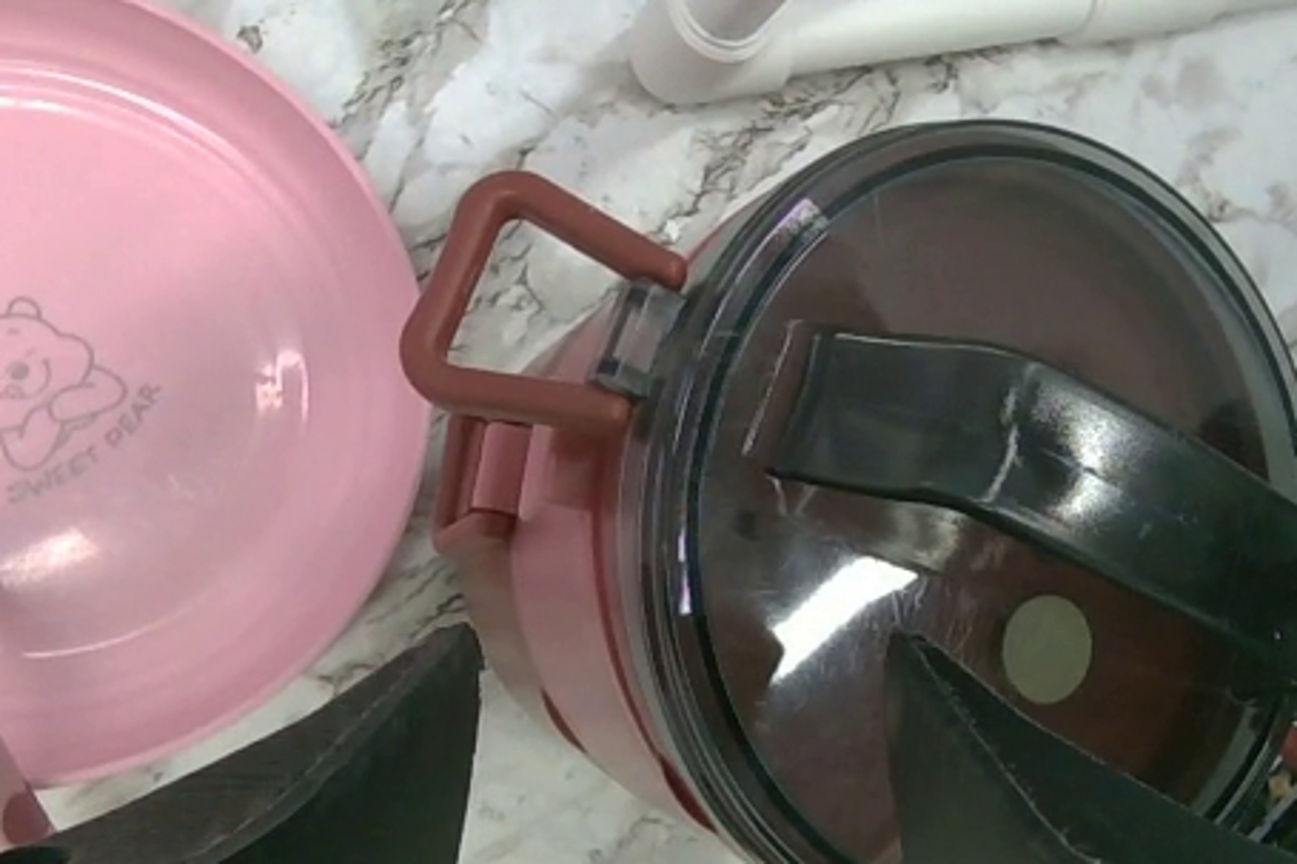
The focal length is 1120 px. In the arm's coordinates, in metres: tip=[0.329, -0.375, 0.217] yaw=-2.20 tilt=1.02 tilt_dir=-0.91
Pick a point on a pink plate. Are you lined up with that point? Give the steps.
Pink plate: pixel (115, 409)
Spot straight below the gripper: (616, 650)
Gap right in the picture ~ -0.085 m
Gap up in the picture ~ 0.059 m
Picture right, in the arm's axes = (cos(yaw), sin(yaw)) = (cos(-2.20), sin(-2.20)) = (-0.589, -0.808)
Picture up, in the arm's axes = (-sin(yaw), cos(yaw)) = (0.808, -0.589)
Move = gap right * picture right + gap up * picture up = -0.085 * (-0.589, -0.808) + 0.059 * (0.808, -0.589) = (0.098, 0.034) m
Goal = tip + move = (0.329, -0.375) + (0.098, 0.034) = (0.427, -0.341) m
Length of the move = sqrt(0.098**2 + 0.034**2) = 0.104 m
Lined up (within 0.02 m)? 0.104 >= 0.02, so no
